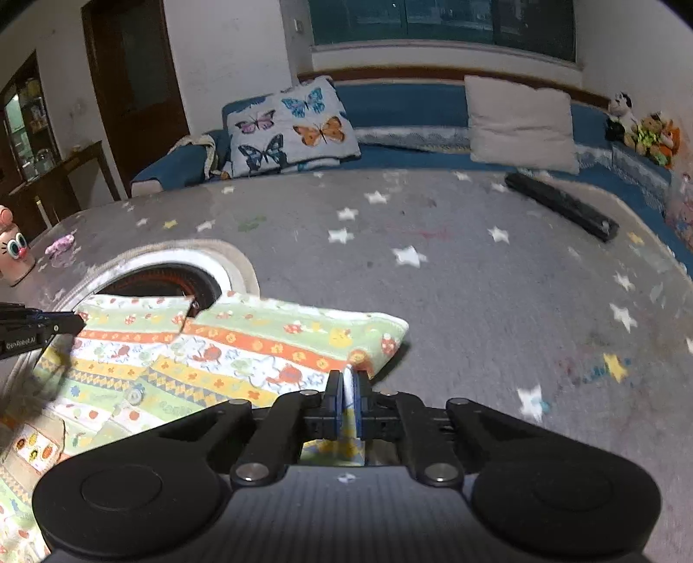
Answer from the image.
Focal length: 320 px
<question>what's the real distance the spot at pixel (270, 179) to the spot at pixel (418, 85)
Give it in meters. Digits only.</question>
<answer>1.366</answer>
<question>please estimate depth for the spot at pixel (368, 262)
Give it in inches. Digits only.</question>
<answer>10.3</answer>
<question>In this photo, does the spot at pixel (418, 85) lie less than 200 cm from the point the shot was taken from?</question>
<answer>Yes.</answer>
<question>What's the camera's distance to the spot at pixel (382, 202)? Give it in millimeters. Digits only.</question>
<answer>346</answer>
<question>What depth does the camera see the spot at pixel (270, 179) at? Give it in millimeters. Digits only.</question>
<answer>444</answer>
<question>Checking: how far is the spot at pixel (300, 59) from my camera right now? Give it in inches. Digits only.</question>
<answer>64.8</answer>
